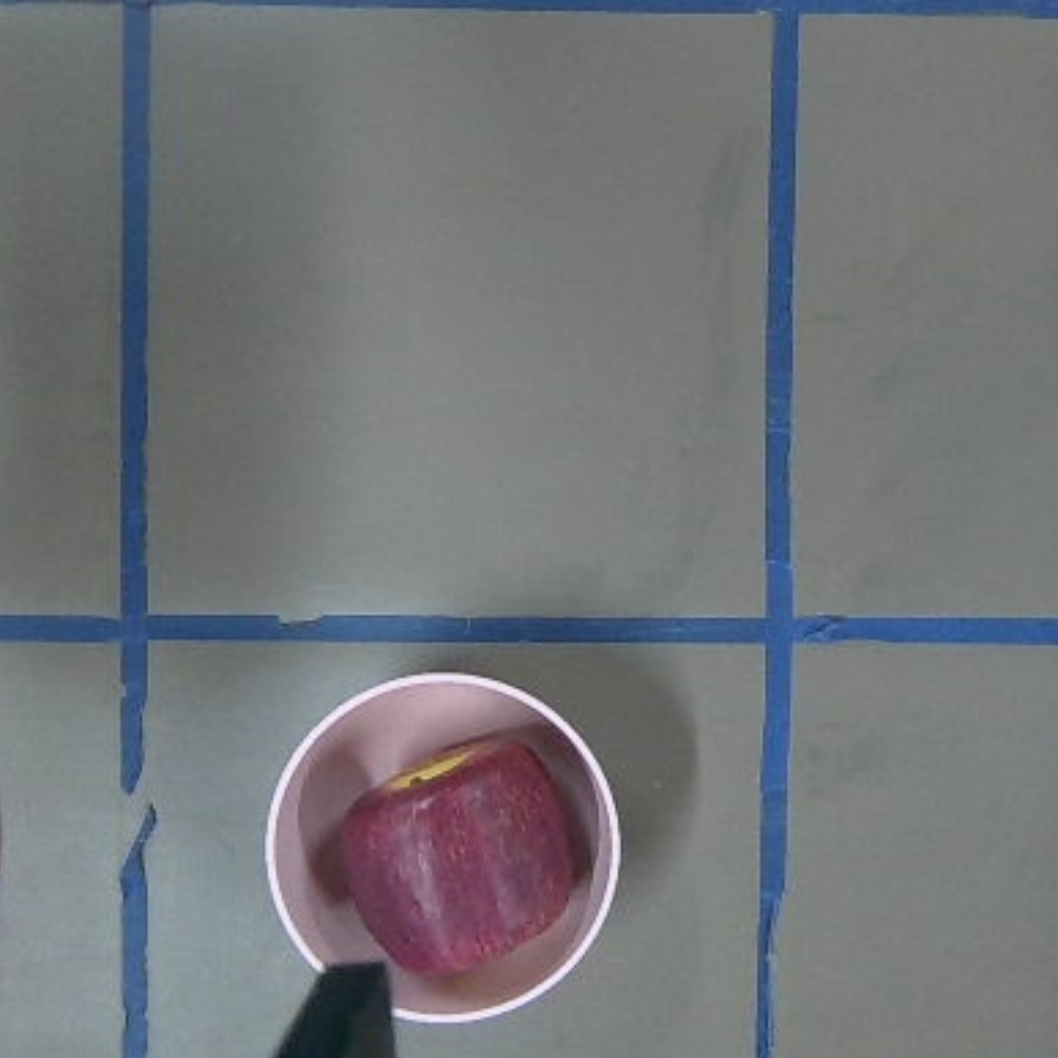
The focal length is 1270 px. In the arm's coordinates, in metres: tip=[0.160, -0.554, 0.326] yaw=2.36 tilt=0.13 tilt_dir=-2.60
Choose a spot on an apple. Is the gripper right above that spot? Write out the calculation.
Apple: pixel (457, 846)
Spot straight below the gripper: (691, 702)
Offset right in the picture ≈ -0.082 m
Offset up in the picture ≈ -0.042 m
Picture right, in the arm's axes = (cos(yaw), sin(yaw)) = (cos(2.36), sin(2.36)) = (-0.710, 0.704)
Picture up, in the arm's axes = (-sin(yaw), cos(yaw)) = (-0.704, -0.710)
Move = offset right * picture right + offset up * picture up = -0.082 * (-0.710, 0.704) + (-0.042) * (-0.704, -0.710) = (0.088, -0.028) m
Target = tip + move = (0.160, -0.554) + (0.088, -0.028) = (0.248, -0.582) m
Distance to move = sqrt(0.088^2 + (-0.028)^2) = 0.092 m
Lined up (within 0.02 m)? 0.092 >= 0.02, so no
